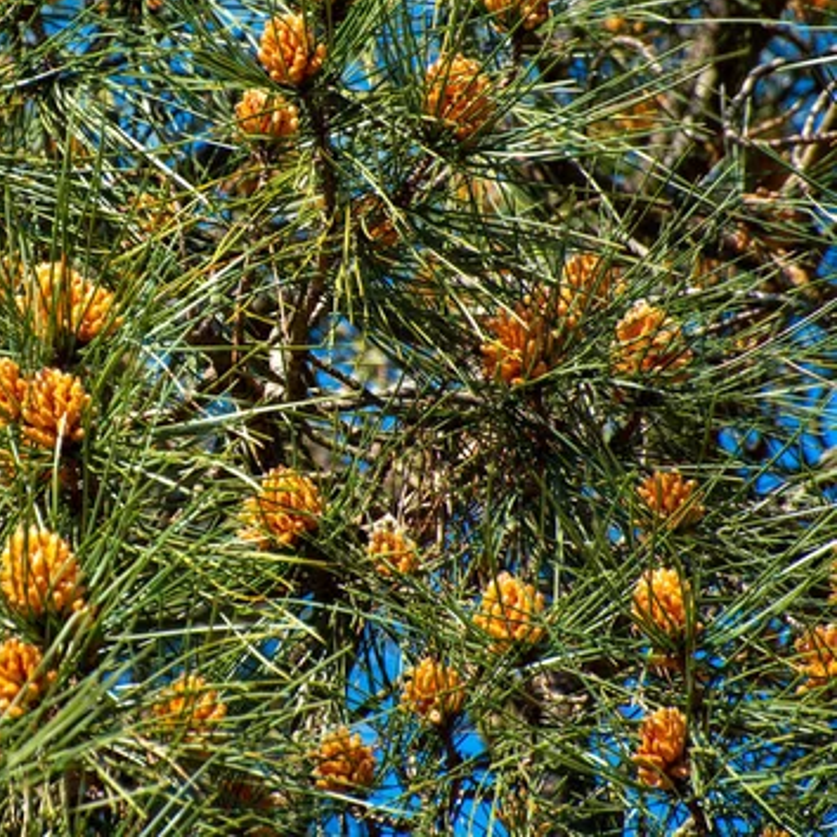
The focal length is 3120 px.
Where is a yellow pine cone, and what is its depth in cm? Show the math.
Location: (67, 303)
Edges: (27, 287), (117, 322)
Span in the image = √((117 − 27)² + (322 − 287)²) = 97 px
Actual span ≈ 4.8 cm
Distance from the camera = focal length × actual span ÷ span in the image = 3120 × 4.8 ÷ 97 = 154.4 cm
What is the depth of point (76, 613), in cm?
144.1
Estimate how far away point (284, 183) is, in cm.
168.5
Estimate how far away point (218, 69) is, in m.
1.664
